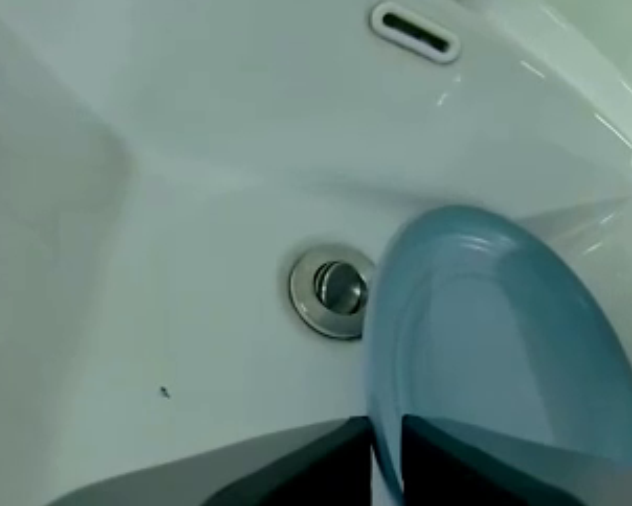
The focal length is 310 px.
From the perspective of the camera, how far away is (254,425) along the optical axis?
14.4cm

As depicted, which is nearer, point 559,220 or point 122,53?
point 122,53

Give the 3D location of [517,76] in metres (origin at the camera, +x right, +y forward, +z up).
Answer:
(0.120, 0.156, 0.113)

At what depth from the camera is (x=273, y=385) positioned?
15.5cm

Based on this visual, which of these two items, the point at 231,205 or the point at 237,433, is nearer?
the point at 237,433

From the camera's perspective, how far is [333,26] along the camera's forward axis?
146 mm

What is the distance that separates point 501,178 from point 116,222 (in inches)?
9.92

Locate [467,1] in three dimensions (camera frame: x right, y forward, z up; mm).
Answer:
(104, 183, 193)

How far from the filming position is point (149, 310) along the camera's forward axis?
0.506 ft

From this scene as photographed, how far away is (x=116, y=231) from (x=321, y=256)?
116mm

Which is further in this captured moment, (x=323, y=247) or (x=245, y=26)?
(x=323, y=247)

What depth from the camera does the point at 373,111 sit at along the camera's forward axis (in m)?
0.177

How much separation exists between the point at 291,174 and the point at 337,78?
65mm

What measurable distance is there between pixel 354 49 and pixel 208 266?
14.1cm

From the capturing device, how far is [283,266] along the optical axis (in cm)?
18.5

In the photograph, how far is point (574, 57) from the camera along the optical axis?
0.204 meters

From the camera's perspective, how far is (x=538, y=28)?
19.3 cm

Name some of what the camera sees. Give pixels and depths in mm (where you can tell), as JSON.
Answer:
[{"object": "drain", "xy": [331, 291], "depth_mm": 186}, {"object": "blue plate", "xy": [513, 350]}]
